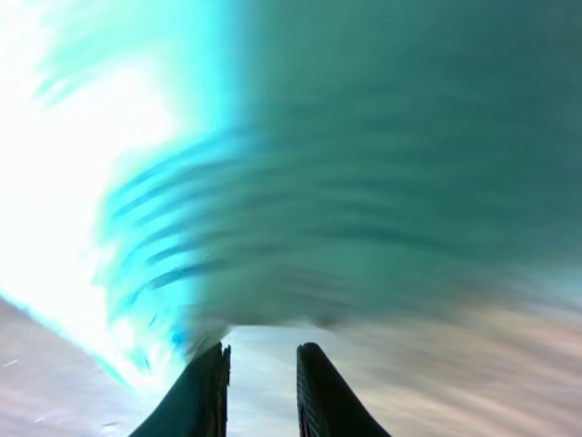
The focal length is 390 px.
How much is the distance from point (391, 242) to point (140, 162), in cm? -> 5.6
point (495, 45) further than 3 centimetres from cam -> yes
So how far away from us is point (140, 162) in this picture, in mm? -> 82
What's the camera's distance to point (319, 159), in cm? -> 7.6
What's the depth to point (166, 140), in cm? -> 7.8
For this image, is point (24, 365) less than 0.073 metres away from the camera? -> no
